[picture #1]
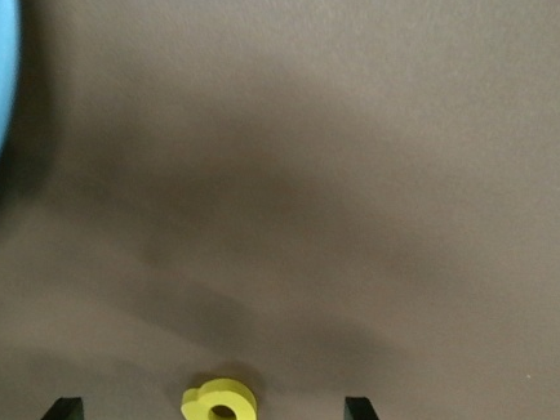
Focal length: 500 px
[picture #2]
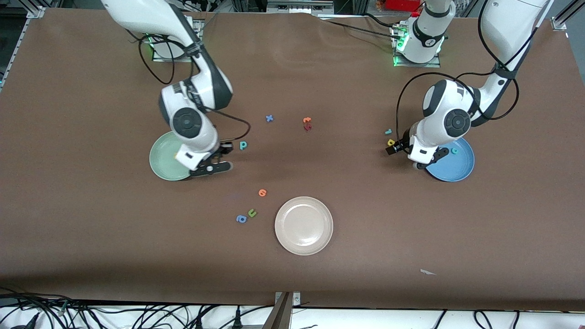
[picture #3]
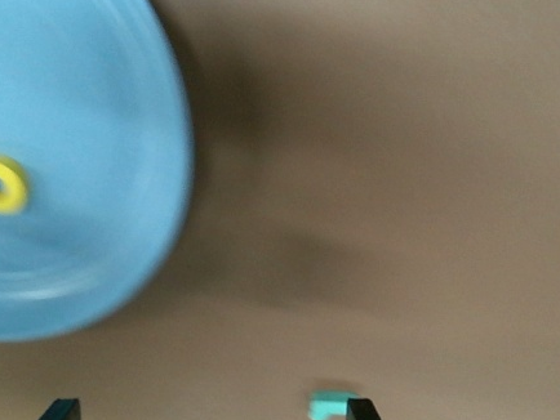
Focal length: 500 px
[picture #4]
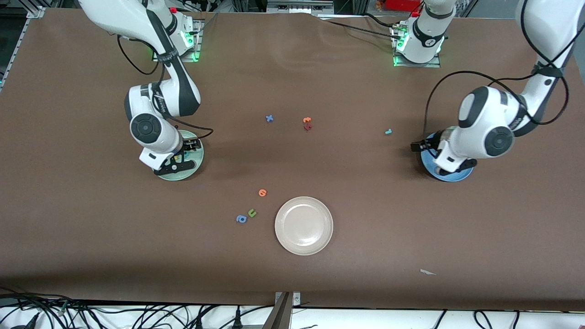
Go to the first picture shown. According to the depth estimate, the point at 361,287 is 0.172 metres from the camera.
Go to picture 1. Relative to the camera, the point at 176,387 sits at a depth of 0.183 metres.
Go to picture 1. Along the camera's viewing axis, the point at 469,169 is 0.160 metres out.
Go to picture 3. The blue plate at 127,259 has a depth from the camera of 0.212 metres.
